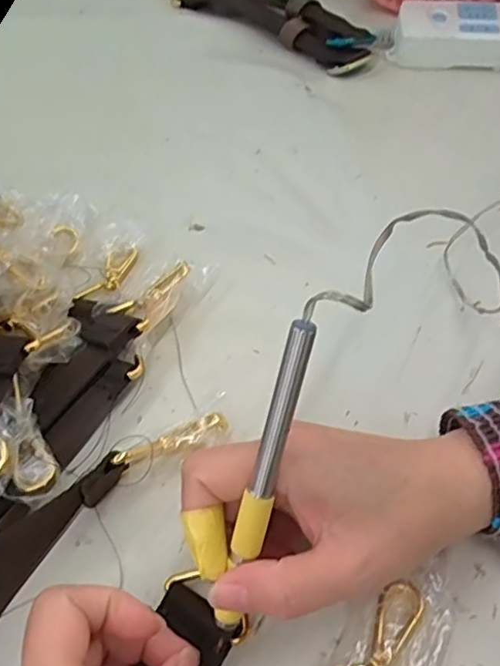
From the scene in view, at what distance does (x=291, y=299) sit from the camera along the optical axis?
368 mm

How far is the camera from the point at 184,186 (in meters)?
0.45

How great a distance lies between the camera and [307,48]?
55.9 centimetres

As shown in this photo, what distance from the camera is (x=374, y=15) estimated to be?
651 mm

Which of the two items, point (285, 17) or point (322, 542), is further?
point (285, 17)

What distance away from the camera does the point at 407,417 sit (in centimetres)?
31.1

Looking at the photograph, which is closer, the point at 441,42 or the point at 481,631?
the point at 481,631

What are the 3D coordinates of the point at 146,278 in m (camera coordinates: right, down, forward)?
(-0.062, -0.032, 0.359)

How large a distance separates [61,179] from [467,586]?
15.58 inches

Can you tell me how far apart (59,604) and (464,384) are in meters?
0.23

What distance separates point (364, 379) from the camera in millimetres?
331

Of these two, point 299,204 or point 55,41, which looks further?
point 55,41

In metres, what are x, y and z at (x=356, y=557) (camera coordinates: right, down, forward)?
(0.038, 0.081, 0.209)

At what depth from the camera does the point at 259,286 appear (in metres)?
0.38

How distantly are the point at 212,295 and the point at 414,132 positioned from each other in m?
0.23

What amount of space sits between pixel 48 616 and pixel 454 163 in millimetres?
404

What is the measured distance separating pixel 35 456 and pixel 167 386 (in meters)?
0.09

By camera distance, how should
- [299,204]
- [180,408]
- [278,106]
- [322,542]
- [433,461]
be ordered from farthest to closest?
[278,106] → [299,204] → [180,408] → [433,461] → [322,542]

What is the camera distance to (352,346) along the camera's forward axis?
348mm

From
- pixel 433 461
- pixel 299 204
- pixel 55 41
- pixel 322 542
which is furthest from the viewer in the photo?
pixel 55 41

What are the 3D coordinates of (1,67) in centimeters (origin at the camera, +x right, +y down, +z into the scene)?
(-23.0, -24.6, 56.8)

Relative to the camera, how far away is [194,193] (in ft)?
1.44

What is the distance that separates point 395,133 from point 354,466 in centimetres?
34.4
